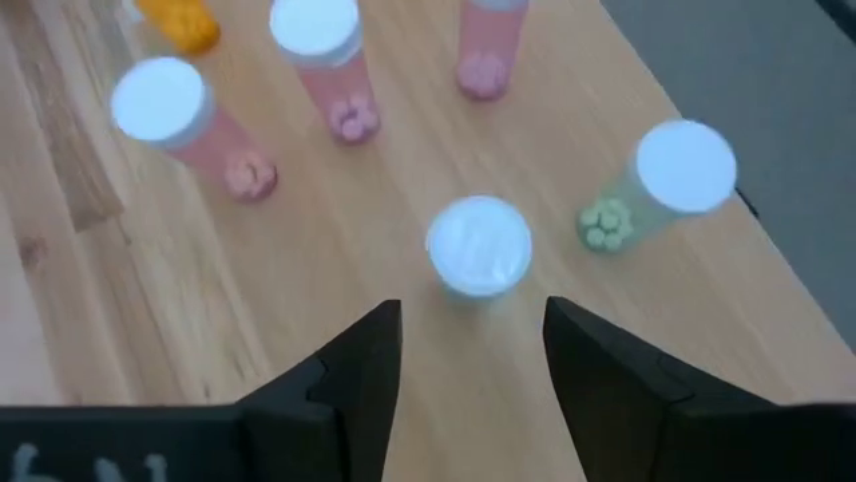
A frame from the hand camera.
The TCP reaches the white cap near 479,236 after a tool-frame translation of 0.1 centimeters right, 1.8 centimeters up and 0.8 centimeters forward.
